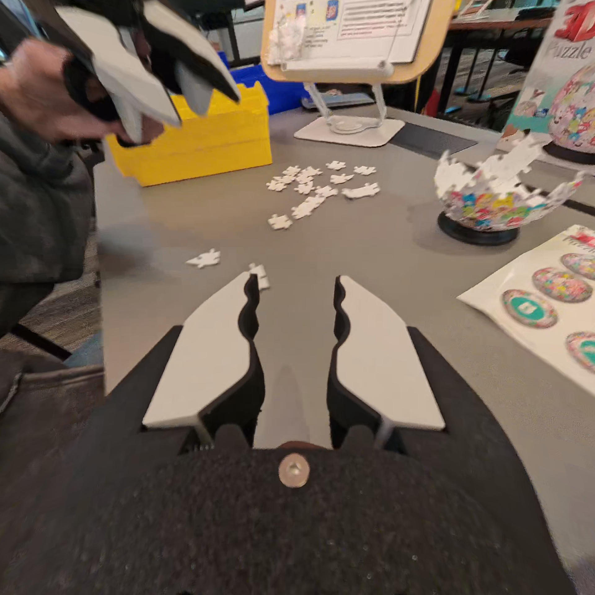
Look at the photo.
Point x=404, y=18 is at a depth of 15.3 in.
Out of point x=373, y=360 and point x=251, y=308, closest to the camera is point x=373, y=360.
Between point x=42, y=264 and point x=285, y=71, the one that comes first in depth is point x=42, y=264.
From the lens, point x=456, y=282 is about 10.6 in away.
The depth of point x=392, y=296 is 10.4 in.
